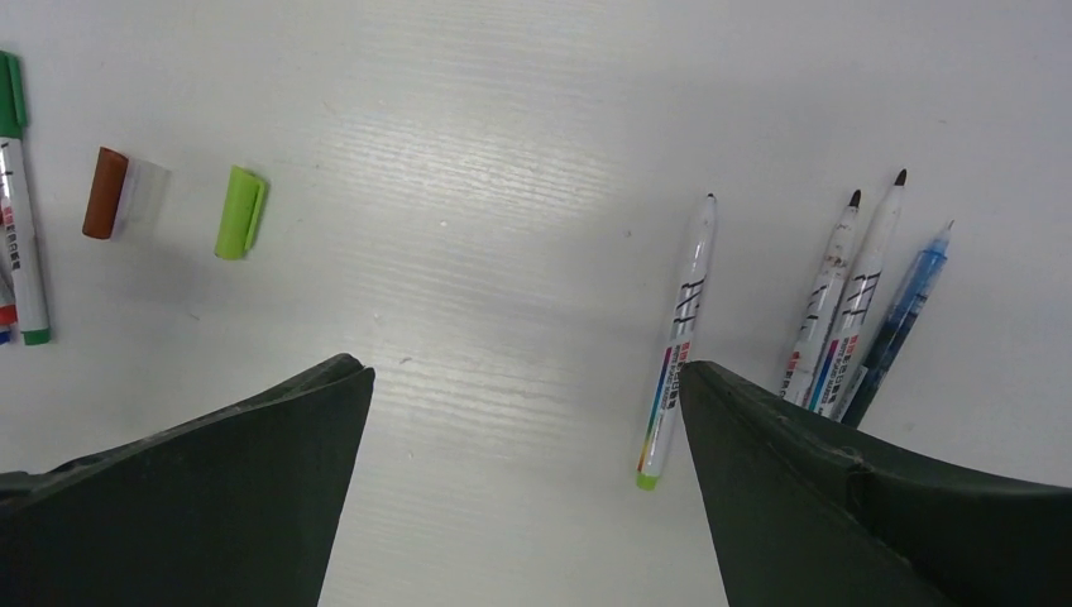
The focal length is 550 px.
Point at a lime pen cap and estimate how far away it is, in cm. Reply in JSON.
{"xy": [247, 189], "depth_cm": 24.1}
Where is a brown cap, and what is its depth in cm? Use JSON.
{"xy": [109, 176], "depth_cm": 24.6}
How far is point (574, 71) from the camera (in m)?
0.226
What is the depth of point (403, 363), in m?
0.253
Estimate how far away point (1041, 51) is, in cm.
20.6
